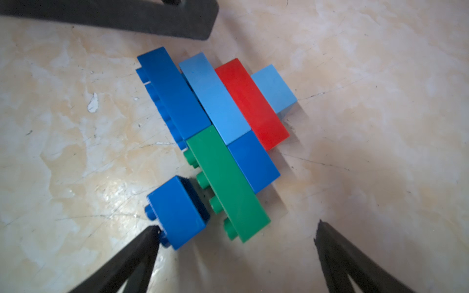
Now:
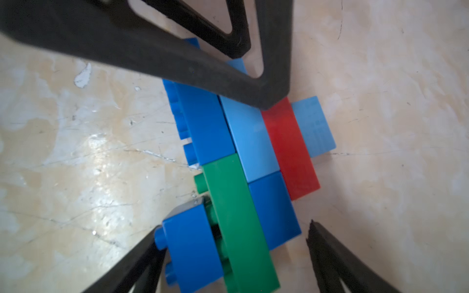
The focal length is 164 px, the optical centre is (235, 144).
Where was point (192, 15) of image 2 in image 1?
moved
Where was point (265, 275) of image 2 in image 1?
moved
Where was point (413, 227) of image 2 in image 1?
[402, 134]
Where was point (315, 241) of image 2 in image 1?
on the gripper
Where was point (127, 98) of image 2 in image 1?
[130, 108]
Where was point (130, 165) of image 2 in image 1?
[148, 157]
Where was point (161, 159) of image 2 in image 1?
[170, 145]
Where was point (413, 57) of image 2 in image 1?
out of view
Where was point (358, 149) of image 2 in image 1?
[332, 85]
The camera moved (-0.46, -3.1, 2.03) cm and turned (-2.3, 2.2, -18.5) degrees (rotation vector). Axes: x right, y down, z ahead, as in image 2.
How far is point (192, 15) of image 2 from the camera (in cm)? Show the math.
In image 1: it moved, so can't triangulate
Depth by eye ~ 10.2 cm
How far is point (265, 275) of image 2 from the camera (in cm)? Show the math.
In image 1: it moved, so can't triangulate
Depth by eye ~ 7.8 cm
